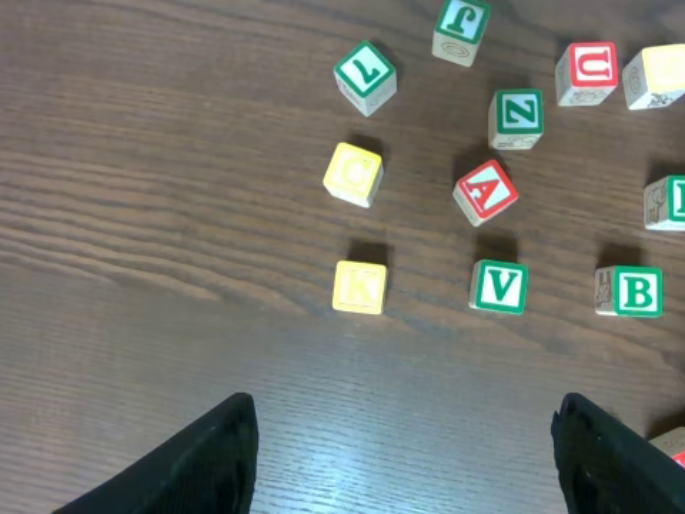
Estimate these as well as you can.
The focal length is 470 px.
To center the small wooden cube @ [660, 70] on the gripper's axis, what sideways and vertical motion is required? Reply in plain English.
Answer:
Move the gripper 0.165 metres to the right and 0.050 metres up.
Which way, and how far, should the hand shift sideways to be centered on the red-lettered cube @ [485, 193]? Reply in plain English.
Answer:
For the red-lettered cube @ [485, 193]: 0.053 metres to the right.
right shift needed to reach the yellow cube @ [356, 172]?
Answer:
no
Tell me the distance from the viewpoint to the yellow cube @ [356, 172]. Reply in plain English.
Answer:
Depth: 0.290 metres.
Along the approach axis only, how far from the fingertips to the red-lettered cube @ [485, 193]? Reply in plain English.
Answer:
0.206 metres from the fingertips.
Along the viewing direction, how far away is the small wooden cube @ [660, 70]? Reply in plain English.
Answer:
0.294 metres.
Work out how far left or right the yellow block @ [358, 297] is from the claw. Reply in plain English.
Answer:
0.026 metres to the left or so.
What's the camera's distance to the yellow block @ [358, 297]? Reply in plain English.
Answer:
Close to 0.283 metres.
